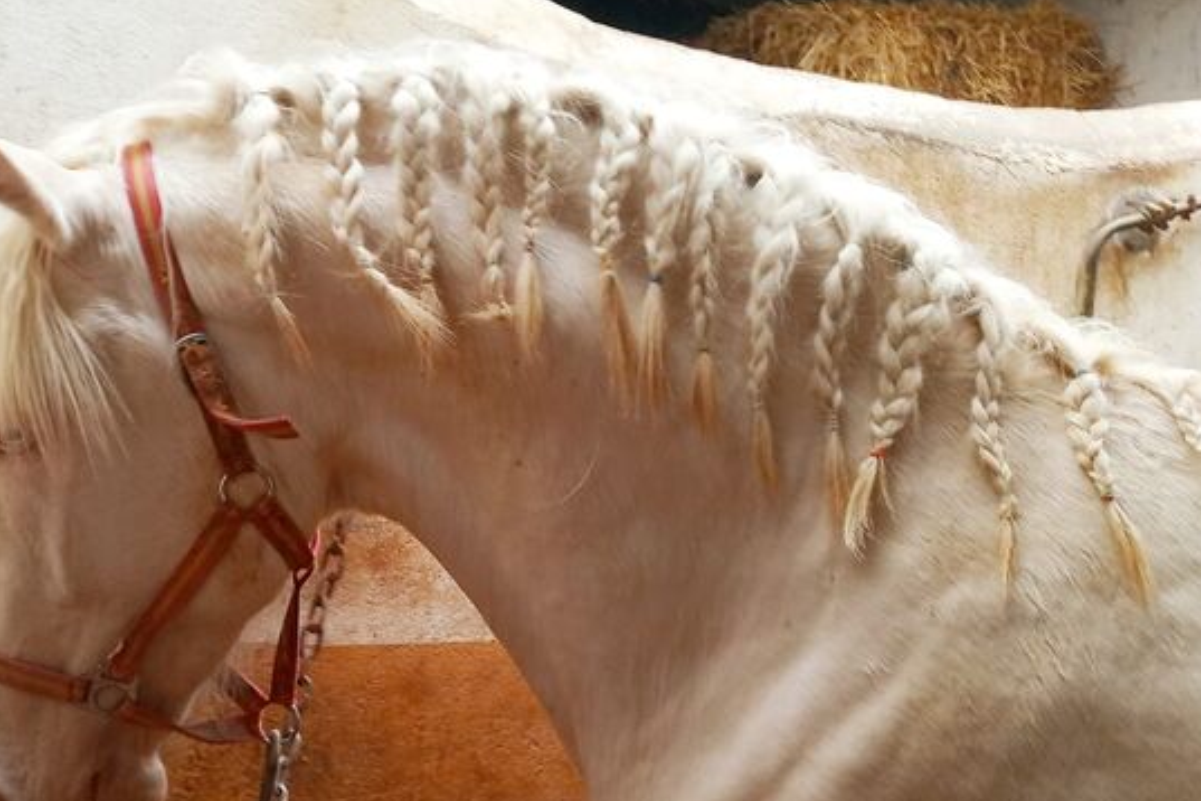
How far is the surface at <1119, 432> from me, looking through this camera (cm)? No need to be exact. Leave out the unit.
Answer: 126
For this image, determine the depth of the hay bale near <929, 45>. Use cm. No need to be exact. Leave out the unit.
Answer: 313
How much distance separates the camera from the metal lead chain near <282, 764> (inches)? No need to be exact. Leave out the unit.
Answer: 60
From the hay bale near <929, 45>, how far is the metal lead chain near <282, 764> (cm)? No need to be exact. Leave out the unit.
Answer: 210
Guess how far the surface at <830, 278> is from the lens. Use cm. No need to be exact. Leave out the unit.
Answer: 123
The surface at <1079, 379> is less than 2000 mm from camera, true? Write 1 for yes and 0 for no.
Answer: 1
